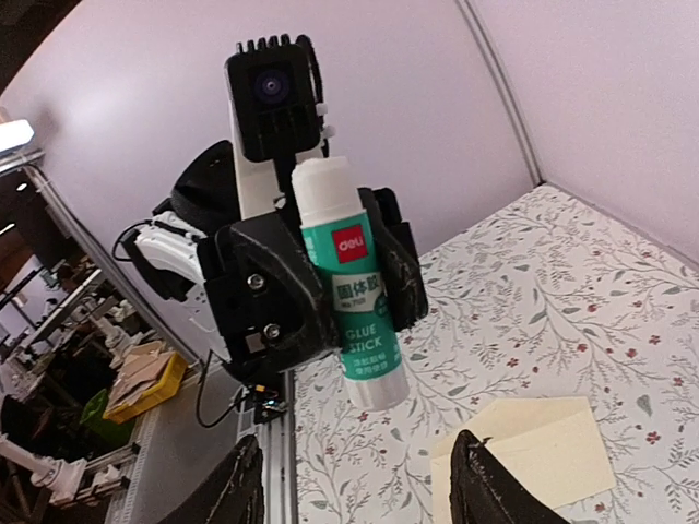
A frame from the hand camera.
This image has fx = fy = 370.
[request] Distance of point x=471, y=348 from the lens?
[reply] 55.9 cm.
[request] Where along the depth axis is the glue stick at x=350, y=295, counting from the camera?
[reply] 10.1 cm.
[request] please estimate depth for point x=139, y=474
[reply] 71.1 cm.
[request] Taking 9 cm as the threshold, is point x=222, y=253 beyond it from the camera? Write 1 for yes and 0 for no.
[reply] 1
